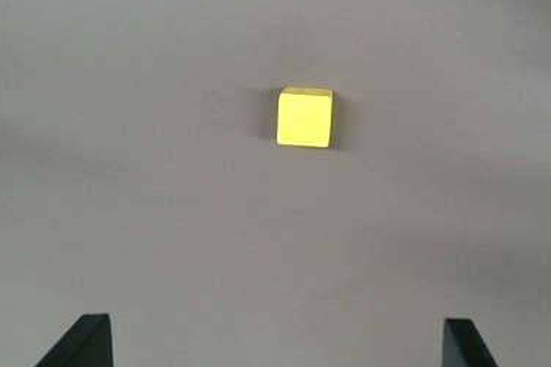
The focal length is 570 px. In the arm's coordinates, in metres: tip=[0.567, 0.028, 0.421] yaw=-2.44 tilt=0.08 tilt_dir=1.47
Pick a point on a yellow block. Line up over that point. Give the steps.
Yellow block: pixel (305, 109)
Where the gripper would land: (328, 121)
Offset right in the picture ≈ -0.022 m
Offset up in the picture ≈ 0.011 m
Picture right, in the arm's axes = (cos(yaw), sin(yaw)) = (cos(-2.44), sin(-2.44)) = (-0.764, -0.645)
Picture up, in the arm's axes = (-sin(yaw), cos(yaw)) = (0.645, -0.764)
Move = offset right · picture right + offset up · picture up = -0.022 · (-0.764, -0.645) + 0.011 · (0.645, -0.764) = (0.024, 0.006) m
Goal = tip + move = (0.567, 0.028) + (0.024, 0.006) = (0.591, 0.034) m
Distance to move = √(0.024² + 0.006²) = 0.025 m
Lined up before the move (within 0.02 m)? 0.025 ≥ 0.02, so no
